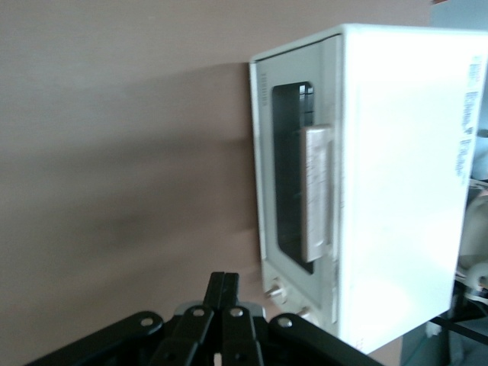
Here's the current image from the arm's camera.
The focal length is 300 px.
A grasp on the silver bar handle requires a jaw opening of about 2.7 centimeters.
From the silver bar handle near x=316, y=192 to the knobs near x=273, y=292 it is 20.5 centimeters.
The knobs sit 41.8 centimeters from the camera.
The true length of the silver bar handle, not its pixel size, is 13.3 centimeters.
